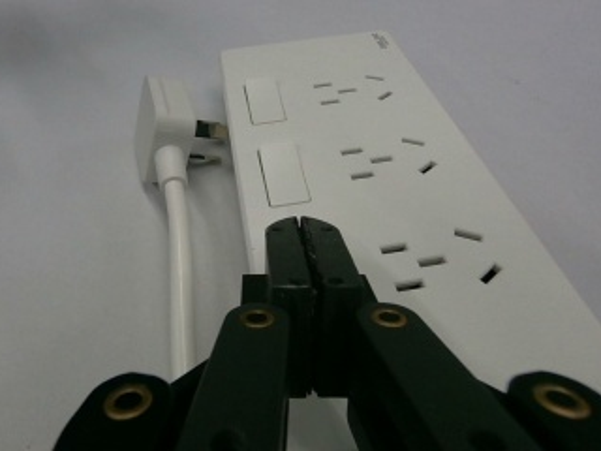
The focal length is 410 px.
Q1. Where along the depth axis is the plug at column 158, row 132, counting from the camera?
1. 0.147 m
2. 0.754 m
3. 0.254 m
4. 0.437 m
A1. 1

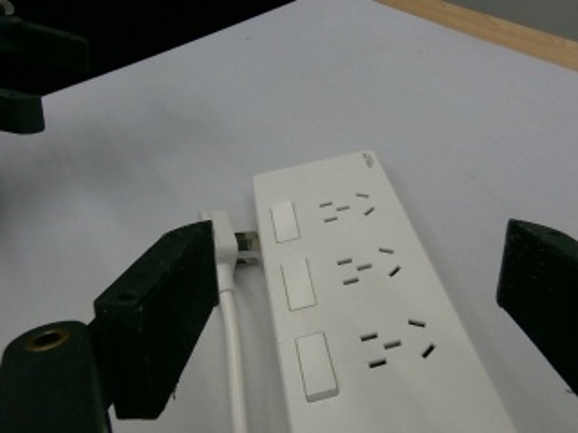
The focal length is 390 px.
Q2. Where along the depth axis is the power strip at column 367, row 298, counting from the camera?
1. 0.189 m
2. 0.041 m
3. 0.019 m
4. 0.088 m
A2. 1

